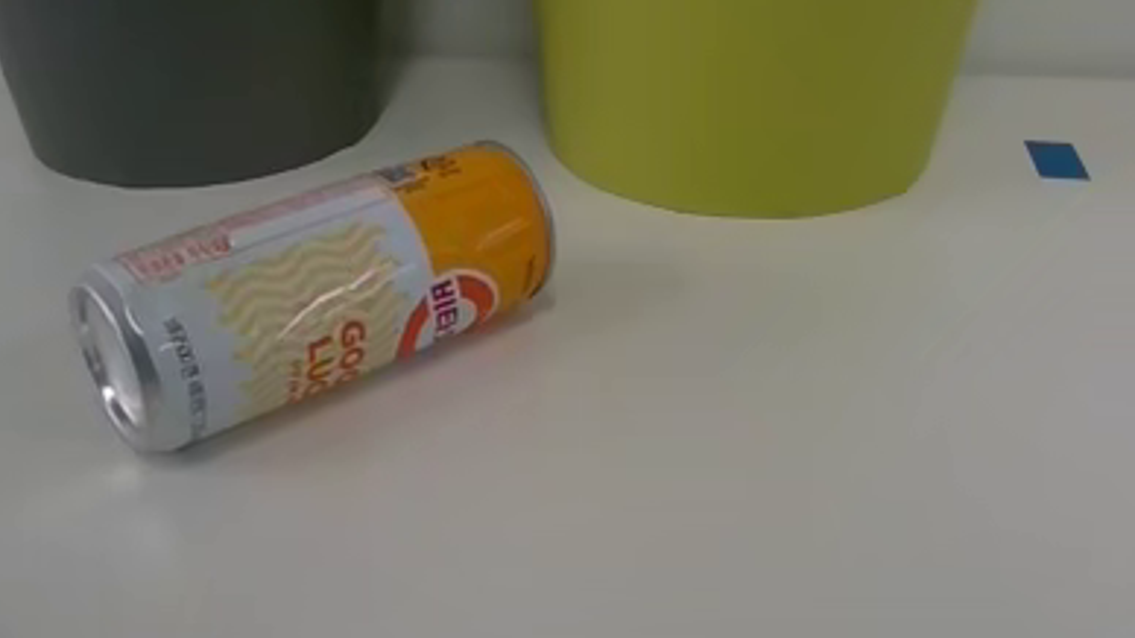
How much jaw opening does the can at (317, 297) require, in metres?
0.055 m
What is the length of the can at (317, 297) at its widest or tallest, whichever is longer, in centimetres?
13.7 cm
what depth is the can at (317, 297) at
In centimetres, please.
30.5 cm
